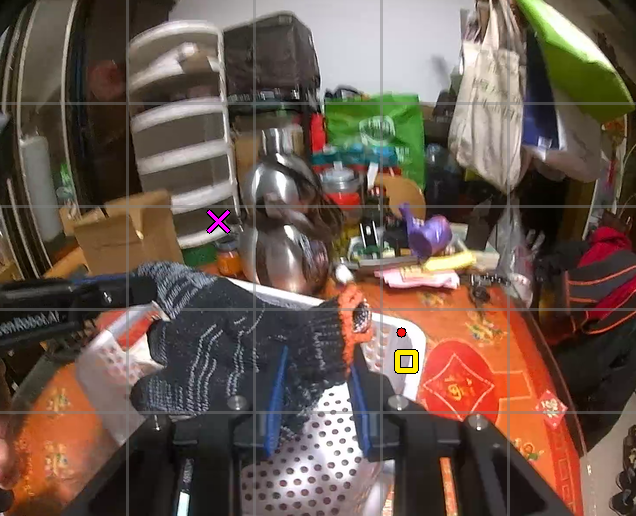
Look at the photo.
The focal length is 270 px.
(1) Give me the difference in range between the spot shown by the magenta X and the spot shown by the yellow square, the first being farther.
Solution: 373 millimetres
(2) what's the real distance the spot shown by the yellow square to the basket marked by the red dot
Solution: 26 millimetres
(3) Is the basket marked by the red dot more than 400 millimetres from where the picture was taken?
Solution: No
